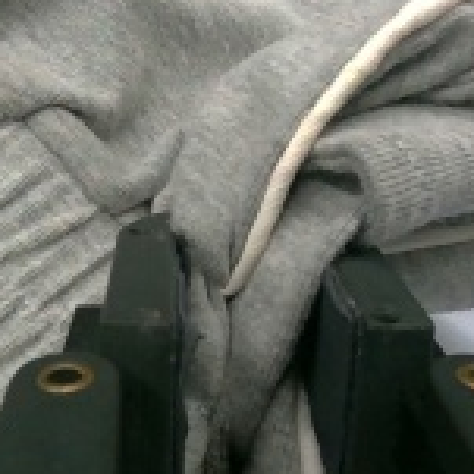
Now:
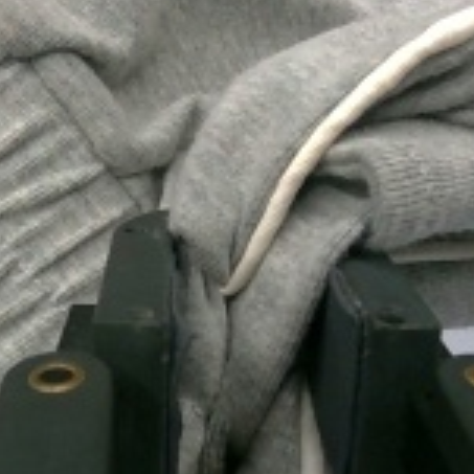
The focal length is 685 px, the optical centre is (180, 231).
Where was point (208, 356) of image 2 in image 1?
moved
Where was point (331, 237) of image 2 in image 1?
moved
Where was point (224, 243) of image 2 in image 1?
moved
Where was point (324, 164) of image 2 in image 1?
moved
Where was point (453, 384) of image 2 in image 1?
on the gripper
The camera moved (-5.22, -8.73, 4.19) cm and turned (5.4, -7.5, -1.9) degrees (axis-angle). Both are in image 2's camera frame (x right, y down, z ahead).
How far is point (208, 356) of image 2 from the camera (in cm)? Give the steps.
Match in image 1: it moved, so can't triangulate
Estimated depth ≈ 8.4 cm
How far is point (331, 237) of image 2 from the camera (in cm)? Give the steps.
Match in image 1: it moved, so can't triangulate
Estimated depth ≈ 8.0 cm
